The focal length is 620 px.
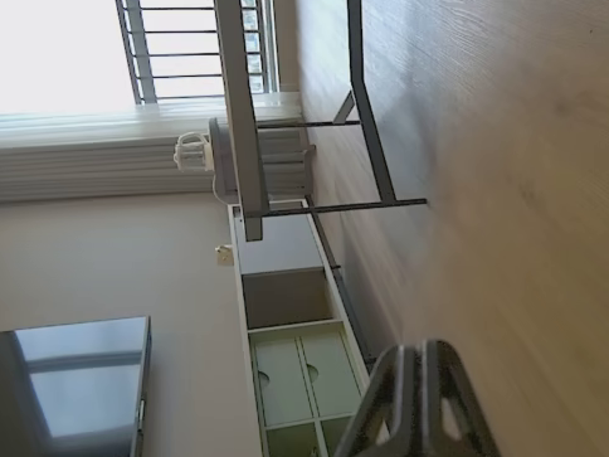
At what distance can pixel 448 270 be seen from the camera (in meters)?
1.46

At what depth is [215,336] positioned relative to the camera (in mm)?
2621

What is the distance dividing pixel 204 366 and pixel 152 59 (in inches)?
78.93

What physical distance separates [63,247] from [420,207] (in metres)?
2.27

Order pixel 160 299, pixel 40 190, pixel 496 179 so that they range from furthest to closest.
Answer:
pixel 40 190, pixel 160 299, pixel 496 179

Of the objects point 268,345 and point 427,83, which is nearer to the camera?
point 427,83

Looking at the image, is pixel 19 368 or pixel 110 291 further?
pixel 110 291

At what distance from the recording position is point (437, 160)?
1470mm

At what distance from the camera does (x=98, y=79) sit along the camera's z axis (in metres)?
3.75

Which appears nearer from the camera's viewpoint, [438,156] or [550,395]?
[550,395]

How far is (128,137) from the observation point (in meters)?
3.69

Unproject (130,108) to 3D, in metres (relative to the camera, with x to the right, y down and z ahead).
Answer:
(-0.978, -0.686, 3.838)

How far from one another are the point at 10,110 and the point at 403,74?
2.82 m

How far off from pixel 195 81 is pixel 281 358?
7.595 feet

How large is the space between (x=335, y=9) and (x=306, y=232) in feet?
2.88

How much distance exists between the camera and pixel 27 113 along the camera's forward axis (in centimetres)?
379.0

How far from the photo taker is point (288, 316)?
2.42m

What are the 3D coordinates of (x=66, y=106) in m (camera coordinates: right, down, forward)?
(-1.315, -0.684, 3.801)

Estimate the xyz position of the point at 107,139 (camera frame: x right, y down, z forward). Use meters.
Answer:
(-1.061, -0.490, 3.687)

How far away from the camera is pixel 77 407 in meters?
2.18

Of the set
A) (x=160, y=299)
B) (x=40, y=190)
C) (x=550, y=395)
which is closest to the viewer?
(x=550, y=395)

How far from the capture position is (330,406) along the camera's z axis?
1.76 meters

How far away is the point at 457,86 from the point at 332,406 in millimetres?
959
